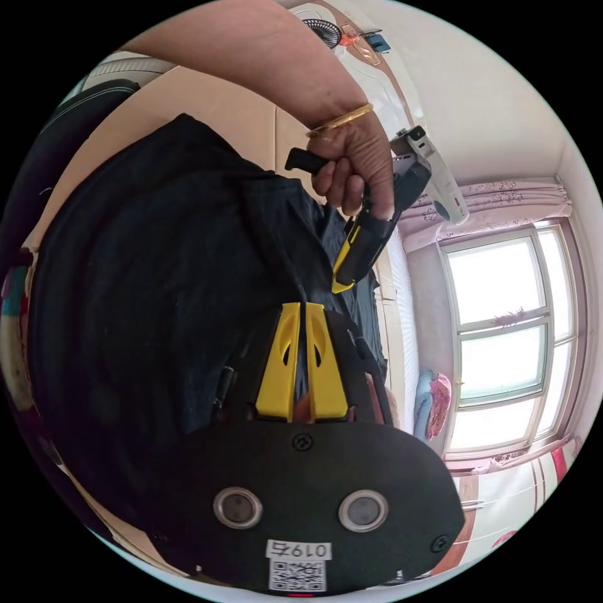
Operator: Depth estimate for the spot at (x=422, y=401), please. Measure in inches.
Robot: Roughly 63.1 in.
Operator: Pick the farther one: the spot at (x=162, y=271) or the spot at (x=325, y=274).
Robot: the spot at (x=325, y=274)
Operator: What's the distance to the spot at (x=336, y=237) from the camera position? Measure in inches.
Robot: 18.5 in.
Operator: Determine the distance from the spot at (x=161, y=343) to the spot at (x=336, y=237). Measure in inches.
Robot: Roughly 18.4 in.
Operator: What's the camera's distance to the spot at (x=311, y=229)? Measure in inches.
Robot: It's about 12.9 in away.
